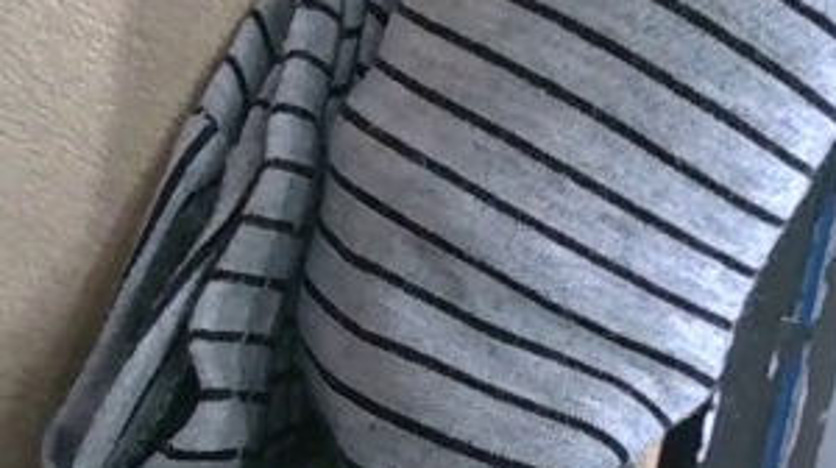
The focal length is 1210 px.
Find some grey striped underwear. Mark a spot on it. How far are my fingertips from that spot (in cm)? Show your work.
Where the fingertips would meet: at (468, 444), depth ≈ 14.8 cm
Grey striped underwear: at (542, 84), depth ≈ 11.5 cm
Forward = object depth - fingertip depth = 11.5 - 14.8 = -3.3 cm
Right of the fingertips ≈ 0.9 cm
Down from the fingertips ≈ -4.0 cm
Distance = √(forward² + right² + down²) = √((-3.3)² + 0.9² + (-4.0)²) = 5.3 cm
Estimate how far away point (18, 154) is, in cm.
11.0
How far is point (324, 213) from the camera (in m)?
0.12
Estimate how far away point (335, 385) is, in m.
0.12
